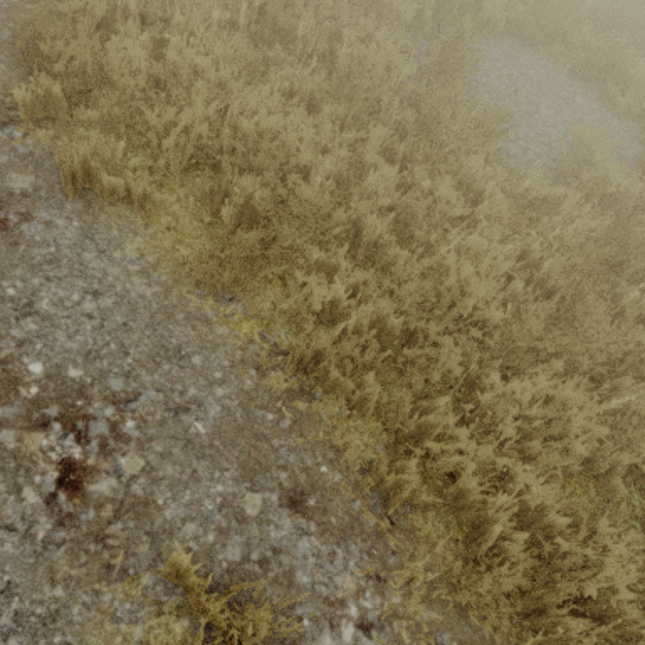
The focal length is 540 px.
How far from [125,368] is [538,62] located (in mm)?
7981

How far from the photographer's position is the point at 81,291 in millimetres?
3430

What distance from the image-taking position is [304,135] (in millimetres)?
4436

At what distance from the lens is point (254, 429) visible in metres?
3.32

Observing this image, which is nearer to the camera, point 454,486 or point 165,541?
point 165,541

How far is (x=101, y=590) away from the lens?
2.42 m

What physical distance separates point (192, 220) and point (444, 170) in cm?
233

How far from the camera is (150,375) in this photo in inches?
128

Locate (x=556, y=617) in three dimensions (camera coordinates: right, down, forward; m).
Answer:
(1.30, 1.67, 3.06)

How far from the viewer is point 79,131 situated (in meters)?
4.33

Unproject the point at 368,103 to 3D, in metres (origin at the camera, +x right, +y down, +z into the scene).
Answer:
(0.38, -2.03, 5.48)

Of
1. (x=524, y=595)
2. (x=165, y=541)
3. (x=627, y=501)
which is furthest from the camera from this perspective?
(x=627, y=501)

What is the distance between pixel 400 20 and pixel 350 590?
6.33 metres

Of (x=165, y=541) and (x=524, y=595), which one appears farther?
(x=524, y=595)

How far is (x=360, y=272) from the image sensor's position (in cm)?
403

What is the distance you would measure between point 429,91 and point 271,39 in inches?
72.0

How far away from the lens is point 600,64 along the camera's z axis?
8911 mm

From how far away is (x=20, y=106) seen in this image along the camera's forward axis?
13.2 ft

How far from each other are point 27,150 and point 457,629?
4420 millimetres

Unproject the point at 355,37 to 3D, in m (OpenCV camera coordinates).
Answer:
(0.29, -2.99, 6.24)

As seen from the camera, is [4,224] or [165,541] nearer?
[165,541]

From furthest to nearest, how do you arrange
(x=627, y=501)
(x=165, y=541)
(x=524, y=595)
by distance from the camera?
1. (x=627, y=501)
2. (x=524, y=595)
3. (x=165, y=541)

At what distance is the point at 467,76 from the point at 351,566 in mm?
6033
